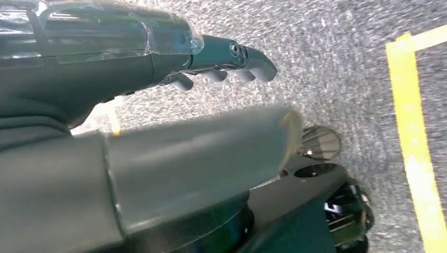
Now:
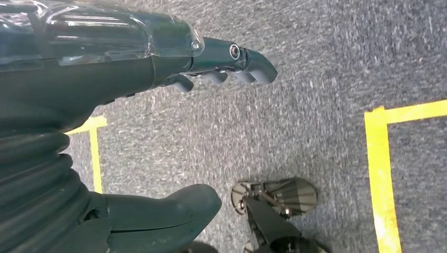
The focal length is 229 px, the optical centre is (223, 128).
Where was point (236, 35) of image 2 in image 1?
out of view
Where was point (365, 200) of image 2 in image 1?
[393, 138]
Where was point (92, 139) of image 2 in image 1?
[111, 119]
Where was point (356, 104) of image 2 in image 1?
[377, 36]
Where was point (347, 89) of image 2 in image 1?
[364, 20]
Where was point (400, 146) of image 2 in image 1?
[432, 74]
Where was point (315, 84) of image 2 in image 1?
[328, 22]
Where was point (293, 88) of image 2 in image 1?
[304, 31]
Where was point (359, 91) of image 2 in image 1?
[379, 20]
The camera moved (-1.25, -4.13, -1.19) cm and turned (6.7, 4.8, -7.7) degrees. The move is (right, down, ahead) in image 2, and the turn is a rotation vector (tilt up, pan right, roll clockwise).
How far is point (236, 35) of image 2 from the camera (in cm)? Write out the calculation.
Same point in image 1: out of view, so can't triangulate
Depth ≈ 68.7 cm
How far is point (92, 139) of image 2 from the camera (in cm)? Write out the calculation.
Same point in image 1: (111, 119)
Lens distortion: small
With the camera's turn undone = (111, 119) rotated by (-6.7, -4.8, 7.7) degrees = (87, 129)
Disparity in y = 129 - 139 = -10 px
Pixels from centre = 129 - 128 = 1 px
Depth = (focal length * move down - pixels from centre * move ahead) / disparity = (229 * (-4.13) - 1 * (-1.19)) / (-10) = (-945.77 - (-1.19)) / (-10) = -944.58 / (-10) = 94.5 cm
